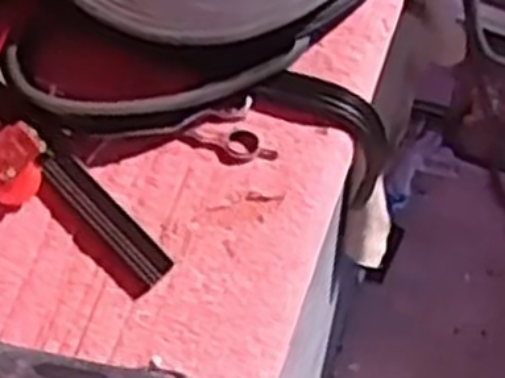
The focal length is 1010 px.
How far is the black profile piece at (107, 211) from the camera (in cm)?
68.6
